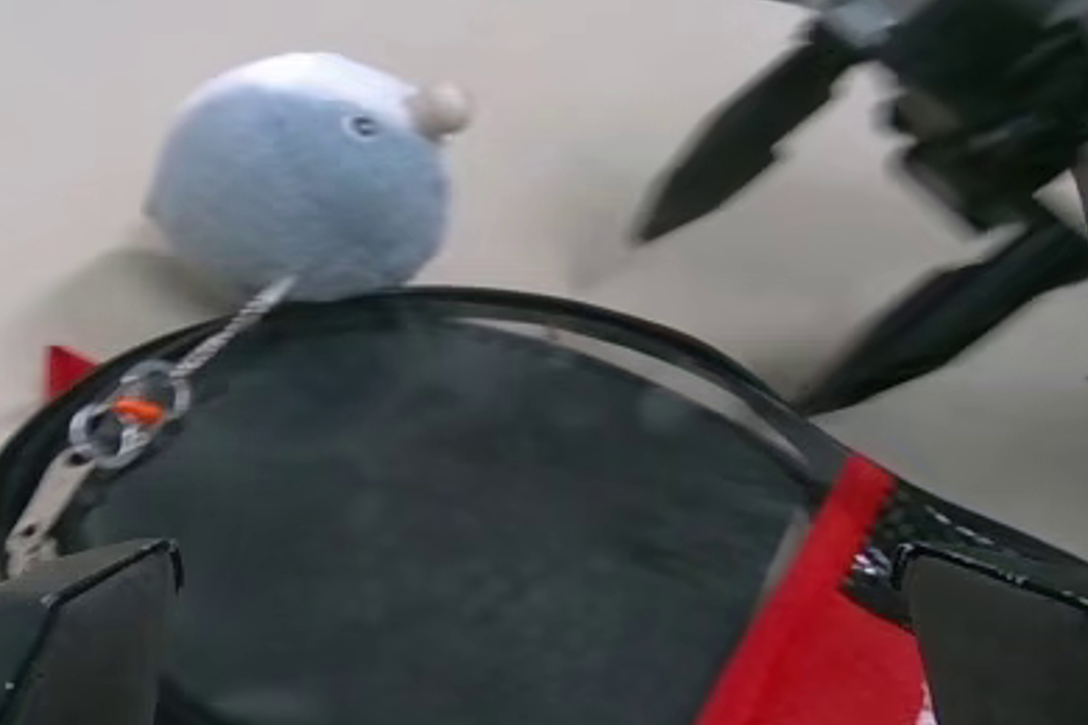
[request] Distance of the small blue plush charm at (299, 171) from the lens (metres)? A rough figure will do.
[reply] 0.27 m
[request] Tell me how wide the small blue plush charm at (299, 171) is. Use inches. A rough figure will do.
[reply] 3 in
